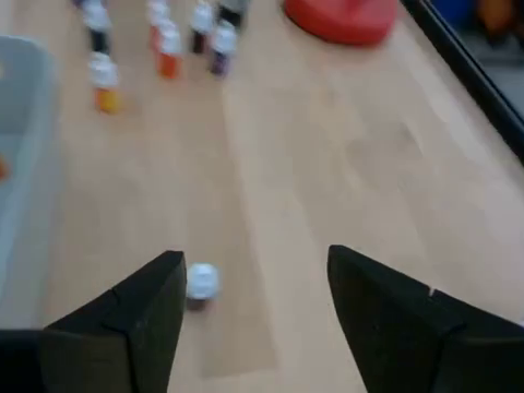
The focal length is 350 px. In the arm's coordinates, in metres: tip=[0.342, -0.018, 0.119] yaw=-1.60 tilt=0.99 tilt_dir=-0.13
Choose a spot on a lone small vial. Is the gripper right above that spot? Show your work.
Lone small vial: pixel (199, 283)
Spot straight below the gripper: (211, 348)
Error right in the picture ~ -0.012 m
Error up in the picture ~ 0.024 m
Picture right, in the arm's axes = (cos(yaw), sin(yaw)) = (cos(-1.60), sin(-1.60)) = (-0.029, -1.000)
Picture up, in the arm's axes = (-sin(yaw), cos(yaw)) = (1.000, -0.029)
Move = error right * picture right + error up * picture up = -0.012 * (-0.029, -1.000) + 0.024 * (1.000, -0.029) = (0.024, 0.011) m
Goal = tip + move = (0.342, -0.018) + (0.024, 0.011) = (0.366, -0.007) m
Length of the move = sqrt(0.024**2 + 0.011**2) = 0.026 m
Lined up (within 0.02 m)? 0.026 >= 0.02, so no
